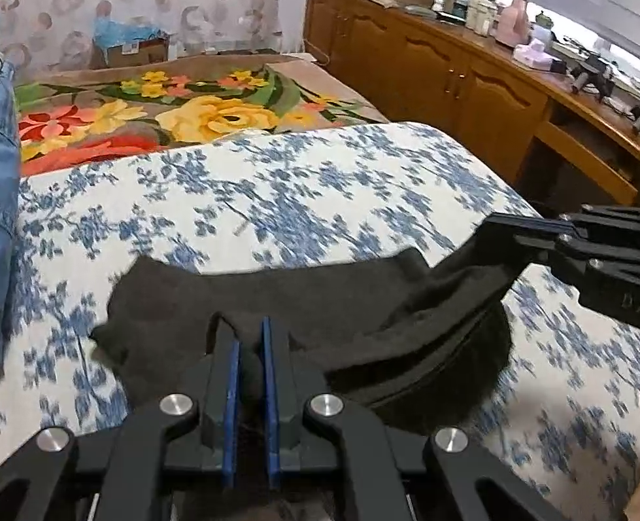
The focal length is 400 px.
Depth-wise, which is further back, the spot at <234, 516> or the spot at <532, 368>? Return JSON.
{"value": "spot at <532, 368>"}
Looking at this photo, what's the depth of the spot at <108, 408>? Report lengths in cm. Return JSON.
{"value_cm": 19.3}
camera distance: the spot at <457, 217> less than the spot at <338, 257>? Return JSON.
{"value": false}
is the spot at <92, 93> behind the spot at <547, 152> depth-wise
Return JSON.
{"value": false}
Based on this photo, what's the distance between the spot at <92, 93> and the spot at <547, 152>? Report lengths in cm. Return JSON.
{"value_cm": 154.9}
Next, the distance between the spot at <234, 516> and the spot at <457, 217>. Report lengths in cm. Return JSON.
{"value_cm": 32.4}
